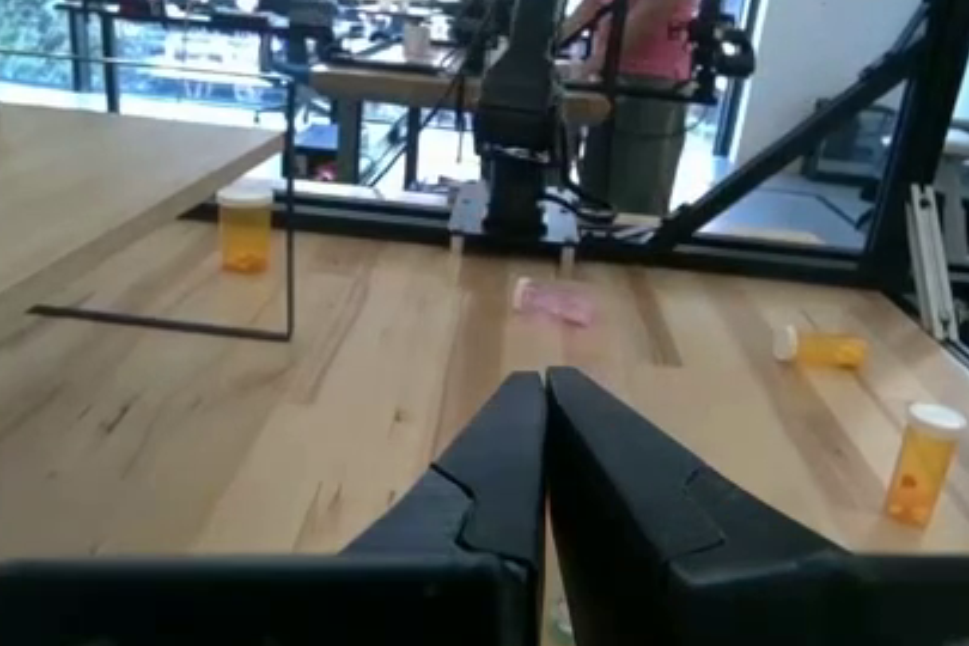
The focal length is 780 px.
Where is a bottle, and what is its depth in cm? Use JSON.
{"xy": [814, 348], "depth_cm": 58.5}
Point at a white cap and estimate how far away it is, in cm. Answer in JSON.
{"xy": [936, 419], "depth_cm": 38.5}
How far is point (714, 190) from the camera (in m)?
0.737
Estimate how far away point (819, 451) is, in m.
0.468
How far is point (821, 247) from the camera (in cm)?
79.7
